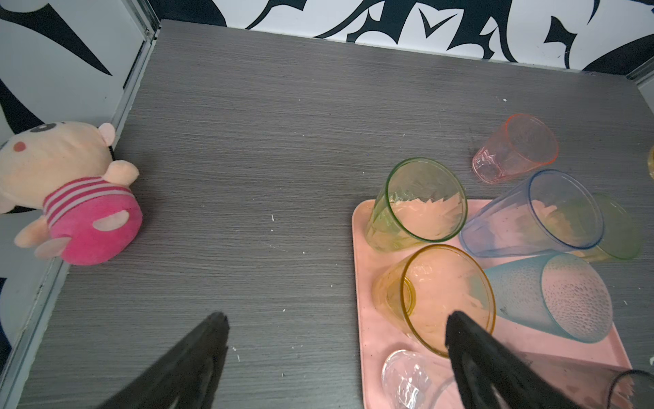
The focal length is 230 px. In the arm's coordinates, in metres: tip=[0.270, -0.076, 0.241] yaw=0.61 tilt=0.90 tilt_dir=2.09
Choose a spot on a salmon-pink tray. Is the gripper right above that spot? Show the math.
Salmon-pink tray: pixel (382, 338)
Where the gripper would land: (311, 315)
Gap right in the picture ≈ 0.092 m
Gap up in the picture ≈ -0.027 m
Picture right, in the arm's axes = (cos(yaw), sin(yaw)) = (cos(0.61), sin(0.61)) = (0.820, 0.573)
Picture up, in the arm's axes = (-sin(yaw), cos(yaw)) = (-0.573, 0.820)
Move = gap right × picture right + gap up × picture up = 0.092 × (0.820, 0.573) + (-0.027) × (-0.573, 0.820) = (0.091, 0.031) m
Goal = tip + move = (0.270, -0.076) + (0.091, 0.031) = (0.361, -0.045) m
Length of the move = √(0.091² + 0.031²) = 0.096 m
Lined up (within 0.02 m)? 0.096 ≥ 0.02, so no
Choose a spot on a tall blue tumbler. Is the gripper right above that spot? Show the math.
Tall blue tumbler: pixel (534, 227)
Where the gripper would land: (311, 315)
Gap right in the picture ≈ 0.227 m
Gap up in the picture ≈ 0.077 m
Picture right, in the arm's axes = (cos(yaw), sin(yaw)) = (cos(0.61), sin(0.61)) = (0.820, 0.573)
Picture up, in the arm's axes = (-sin(yaw), cos(yaw)) = (-0.573, 0.820)
Move = gap right × picture right + gap up × picture up = 0.227 × (0.820, 0.573) + 0.077 × (-0.573, 0.820) = (0.142, 0.193) m
Goal = tip + move = (0.270, -0.076) + (0.142, 0.193) = (0.412, 0.117) m
Length of the move = √(0.142² + 0.193²) = 0.240 m
Lined up (within 0.02 m)? 0.240 ≥ 0.02, so no
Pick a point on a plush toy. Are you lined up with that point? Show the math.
Plush toy: pixel (73, 172)
Where the gripper would land: (311, 315)
Gap right in the picture ≈ -0.282 m
Gap up in the picture ≈ 0.143 m
Picture right, in the arm's axes = (cos(yaw), sin(yaw)) = (cos(0.61), sin(0.61)) = (0.820, 0.573)
Picture up, in the arm's axes = (-sin(yaw), cos(yaw)) = (-0.573, 0.820)
Move = gap right × picture right + gap up × picture up = -0.282 × (0.820, 0.573) + 0.143 × (-0.573, 0.820) = (-0.313, -0.044) m
Goal = tip + move = (0.270, -0.076) + (-0.313, -0.044) = (-0.043, -0.120) m
Length of the move = √((-0.313)² + (-0.044)²) = 0.316 m
Lined up (within 0.02 m)? 0.316 ≥ 0.02, so no
